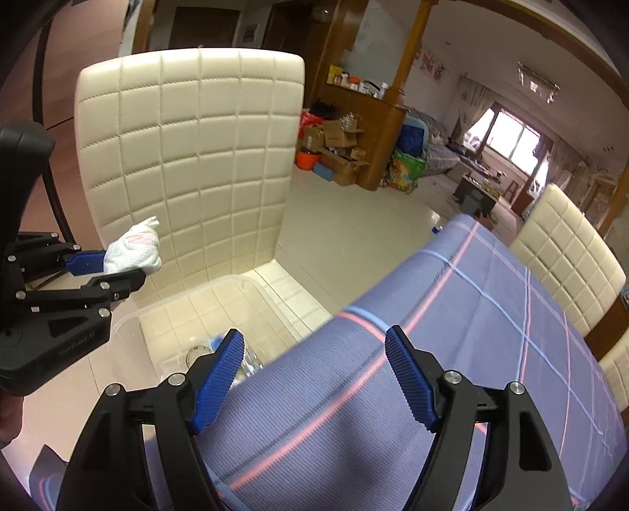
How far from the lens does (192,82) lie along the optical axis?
23.9 cm

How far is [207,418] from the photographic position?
0.217 ft

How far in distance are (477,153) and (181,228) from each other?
6.118 meters

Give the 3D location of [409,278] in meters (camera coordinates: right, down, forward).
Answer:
(0.104, 0.012, 0.250)

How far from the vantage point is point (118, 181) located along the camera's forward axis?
243mm

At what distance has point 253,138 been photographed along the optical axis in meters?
0.365

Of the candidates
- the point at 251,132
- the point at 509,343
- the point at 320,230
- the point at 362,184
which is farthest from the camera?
the point at 362,184

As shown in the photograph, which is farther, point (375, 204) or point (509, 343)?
point (375, 204)

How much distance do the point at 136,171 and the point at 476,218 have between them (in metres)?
3.288

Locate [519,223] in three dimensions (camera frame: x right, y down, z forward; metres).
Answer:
(4.123, -0.883, 3.486)

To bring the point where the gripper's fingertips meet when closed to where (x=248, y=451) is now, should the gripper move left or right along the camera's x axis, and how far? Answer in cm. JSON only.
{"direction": "left", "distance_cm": 3.9}

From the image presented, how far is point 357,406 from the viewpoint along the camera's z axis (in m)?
0.143

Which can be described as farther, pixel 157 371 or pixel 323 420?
pixel 157 371

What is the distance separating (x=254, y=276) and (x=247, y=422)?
49.3 centimetres

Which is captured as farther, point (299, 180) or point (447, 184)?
point (447, 184)

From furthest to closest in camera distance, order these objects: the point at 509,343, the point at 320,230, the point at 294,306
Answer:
the point at 320,230 > the point at 294,306 > the point at 509,343

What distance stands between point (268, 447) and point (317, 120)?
2.322 metres

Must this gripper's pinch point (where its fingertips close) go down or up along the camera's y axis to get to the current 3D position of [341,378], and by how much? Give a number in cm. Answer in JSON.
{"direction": "down", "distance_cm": 4.1}

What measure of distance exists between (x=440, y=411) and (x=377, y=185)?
2.378 meters

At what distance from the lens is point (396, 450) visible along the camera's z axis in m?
0.122

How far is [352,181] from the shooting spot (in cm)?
214.9

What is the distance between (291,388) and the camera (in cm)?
14.4

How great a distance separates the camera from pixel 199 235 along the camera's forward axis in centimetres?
42.0

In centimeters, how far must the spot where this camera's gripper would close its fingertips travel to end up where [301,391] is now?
4.7

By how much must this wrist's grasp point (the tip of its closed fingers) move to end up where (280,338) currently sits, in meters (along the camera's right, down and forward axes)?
(-0.055, 0.076, 0.241)

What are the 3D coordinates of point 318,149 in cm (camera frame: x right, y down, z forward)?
(3.8, -109.1, 205.3)

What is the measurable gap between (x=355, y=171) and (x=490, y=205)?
1.899 meters
